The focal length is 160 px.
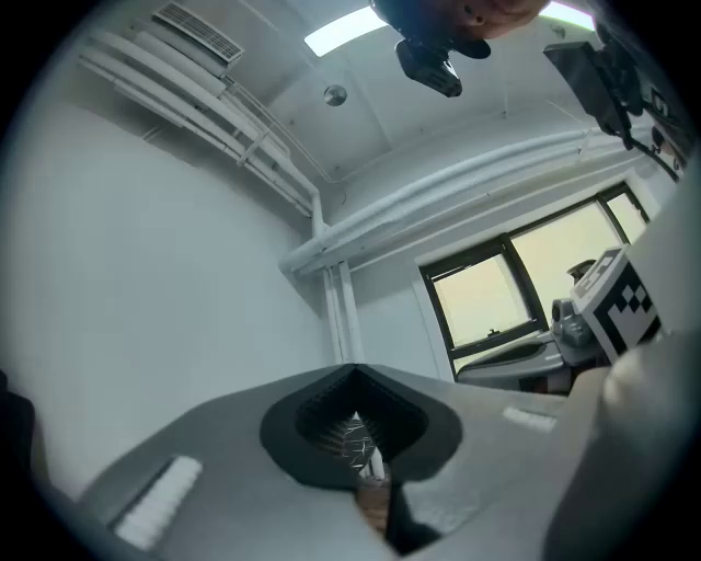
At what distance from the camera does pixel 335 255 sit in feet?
4.701

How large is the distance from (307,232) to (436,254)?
160.9cm

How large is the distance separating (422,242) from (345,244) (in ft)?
2.250

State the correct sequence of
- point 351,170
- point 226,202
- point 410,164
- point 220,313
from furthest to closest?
point 351,170
point 410,164
point 226,202
point 220,313

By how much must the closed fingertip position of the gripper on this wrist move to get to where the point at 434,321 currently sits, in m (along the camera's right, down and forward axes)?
(0.626, 0.260, 1.073)

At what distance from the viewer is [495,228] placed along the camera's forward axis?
1.120 metres

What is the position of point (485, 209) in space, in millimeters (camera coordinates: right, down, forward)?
(1170, -627, 1151)

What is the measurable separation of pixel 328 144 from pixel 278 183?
787 mm

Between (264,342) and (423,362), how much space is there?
1.194 metres

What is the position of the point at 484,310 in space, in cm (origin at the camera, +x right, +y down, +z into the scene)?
(119.2, 26.6, 124.5)

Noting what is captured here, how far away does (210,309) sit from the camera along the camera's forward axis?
32.31 inches

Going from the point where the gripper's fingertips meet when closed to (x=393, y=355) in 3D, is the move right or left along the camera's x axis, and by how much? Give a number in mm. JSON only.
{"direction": "right", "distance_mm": 331}

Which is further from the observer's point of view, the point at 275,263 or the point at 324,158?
the point at 324,158

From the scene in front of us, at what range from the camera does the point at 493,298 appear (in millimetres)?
1229

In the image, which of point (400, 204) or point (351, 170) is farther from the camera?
point (351, 170)

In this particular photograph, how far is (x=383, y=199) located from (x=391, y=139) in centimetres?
123.9

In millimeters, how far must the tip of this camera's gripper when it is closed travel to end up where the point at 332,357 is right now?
1612

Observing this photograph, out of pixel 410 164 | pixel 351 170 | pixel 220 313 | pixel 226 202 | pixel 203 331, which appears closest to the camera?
pixel 203 331

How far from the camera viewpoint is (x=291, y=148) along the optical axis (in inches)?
54.50

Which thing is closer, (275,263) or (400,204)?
(400,204)

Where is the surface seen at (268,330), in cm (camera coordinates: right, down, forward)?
(-62.9, 37.2, 114.4)

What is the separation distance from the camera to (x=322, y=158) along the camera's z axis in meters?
1.706

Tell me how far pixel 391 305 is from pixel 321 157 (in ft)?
6.113

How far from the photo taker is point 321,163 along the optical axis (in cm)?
172.6

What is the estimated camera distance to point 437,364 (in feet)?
3.548

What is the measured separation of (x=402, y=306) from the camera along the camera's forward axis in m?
1.344

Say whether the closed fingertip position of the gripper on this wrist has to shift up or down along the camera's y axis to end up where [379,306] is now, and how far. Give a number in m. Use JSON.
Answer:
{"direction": "down", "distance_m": 0.170}
